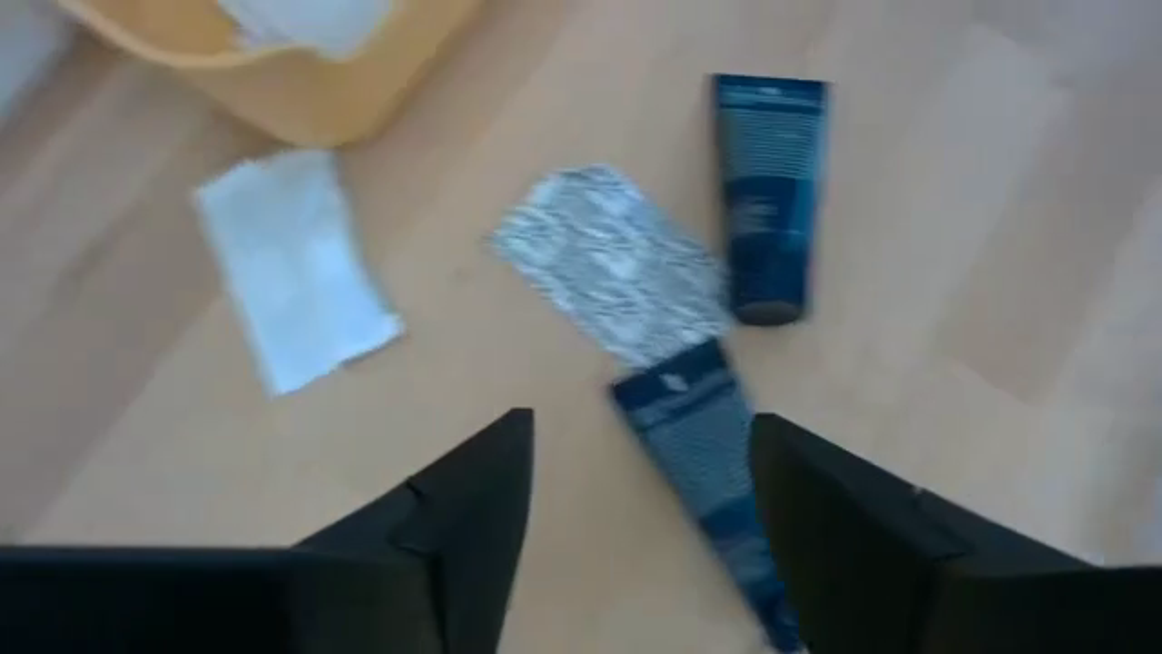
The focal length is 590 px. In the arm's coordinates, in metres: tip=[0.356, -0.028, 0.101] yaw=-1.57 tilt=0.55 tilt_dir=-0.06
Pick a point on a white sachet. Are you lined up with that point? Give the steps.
White sachet: at (298, 264)
Spot straight below the gripper: (605, 443)
Offset right in the picture ≈ -0.116 m
Offset up in the picture ≈ 0.067 m
Picture right, in the arm's axes = (cos(yaw), sin(yaw)) = (cos(-1.57), sin(-1.57)) = (0.001, -1.000)
Picture up, in the arm's axes = (-sin(yaw), cos(yaw)) = (1.000, 0.001)
Move = offset right × picture right + offset up × picture up = -0.116 × (0.001, -1.000) + 0.067 × (1.000, 0.001) = (0.067, 0.116) m
Target = tip + move = (0.356, -0.028) + (0.067, 0.116) = (0.423, 0.088) m
Length of the move = √(0.067² + 0.116²) = 0.134 m
Lined up (within 0.02 m)? 0.134 ≥ 0.02, so no
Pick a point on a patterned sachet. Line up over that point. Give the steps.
Patterned sachet: at (609, 282)
Spot straight below the gripper: (605, 443)
Offset right in the picture ≈ 0.002 m
Offset up in the picture ≈ 0.060 m
Picture right, in the arm's axes = (cos(yaw), sin(yaw)) = (cos(-1.57), sin(-1.57)) = (0.001, -1.000)
Picture up, in the arm's axes = (-sin(yaw), cos(yaw)) = (1.000, 0.001)
Move = offset right × picture right + offset up × picture up = 0.002 × (0.001, -1.000) + 0.060 × (1.000, 0.001) = (0.060, -0.002) m
Target = tip + move = (0.356, -0.028) + (0.060, -0.002) = (0.416, -0.030) m
Length of the move = √(0.060² + (-0.002)²) = 0.060 m
Already lined up (within 0.02 m)? 0.060 ≥ 0.02, so no
